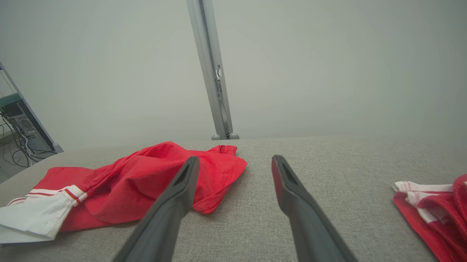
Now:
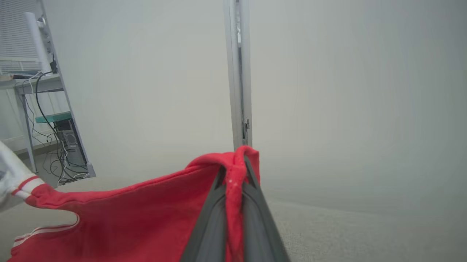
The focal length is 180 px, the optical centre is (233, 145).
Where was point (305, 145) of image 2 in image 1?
[278, 90]
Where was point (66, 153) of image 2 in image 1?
[26, 140]
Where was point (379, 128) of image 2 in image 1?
[344, 64]
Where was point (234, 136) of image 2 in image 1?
[208, 90]
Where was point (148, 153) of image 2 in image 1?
[119, 122]
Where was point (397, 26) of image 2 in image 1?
out of view
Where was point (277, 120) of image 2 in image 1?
[249, 68]
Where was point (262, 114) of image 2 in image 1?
[233, 63]
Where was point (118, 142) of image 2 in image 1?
[82, 116]
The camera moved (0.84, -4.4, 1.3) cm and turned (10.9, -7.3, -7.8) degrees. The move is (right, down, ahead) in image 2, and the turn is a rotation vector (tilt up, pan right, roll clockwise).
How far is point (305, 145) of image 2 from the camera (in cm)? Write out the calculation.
Match in image 1: (278, 90)
Lens distortion: small
With the camera's turn undone = (278, 90) rotated by (-10.9, 7.3, 7.8) degrees = (306, 132)
Shift in y = 132 - 145 = -13 px
Pixels from centre = 132 - 145 = -13 px
Depth = (focal length · move down - pixels from centre · move ahead) / shift = (180 · (-4.4) - (-13) · 1.3) / (-13) = (-792 - (-16.9)) / (-13) = -775.1 / (-13) = 59.6 cm
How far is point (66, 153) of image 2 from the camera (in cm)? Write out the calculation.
Match in image 1: (26, 140)
Lens distortion: too large to triangulate
Depth by eye ≈ 155.9 cm
